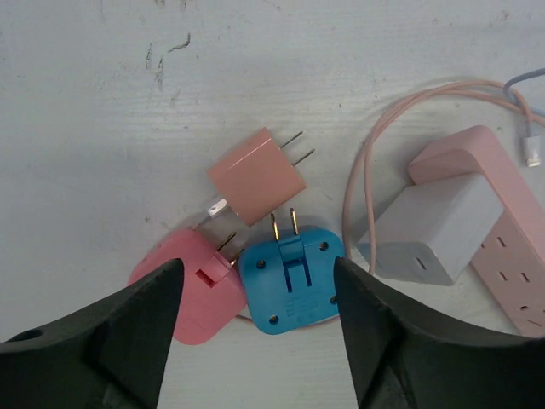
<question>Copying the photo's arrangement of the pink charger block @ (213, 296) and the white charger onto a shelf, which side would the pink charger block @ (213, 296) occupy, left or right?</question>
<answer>left</answer>
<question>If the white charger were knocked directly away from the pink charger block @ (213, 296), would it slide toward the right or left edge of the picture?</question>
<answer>right</answer>
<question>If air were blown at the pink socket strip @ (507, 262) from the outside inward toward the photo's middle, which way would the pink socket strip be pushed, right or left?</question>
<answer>left</answer>
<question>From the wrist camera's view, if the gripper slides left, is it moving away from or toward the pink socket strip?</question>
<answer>away from</answer>
